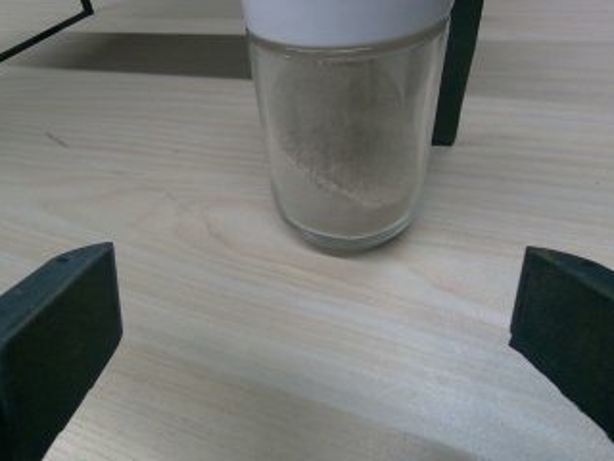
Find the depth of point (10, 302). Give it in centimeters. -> Maybe 6.2cm.
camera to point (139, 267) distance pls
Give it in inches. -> 8.2in.
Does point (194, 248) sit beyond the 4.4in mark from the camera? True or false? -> true
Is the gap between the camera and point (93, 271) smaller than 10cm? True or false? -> true
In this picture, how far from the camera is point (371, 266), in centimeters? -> The camera is 20.4cm from point (371, 266).
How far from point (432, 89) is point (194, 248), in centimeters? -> Around 13.6cm.
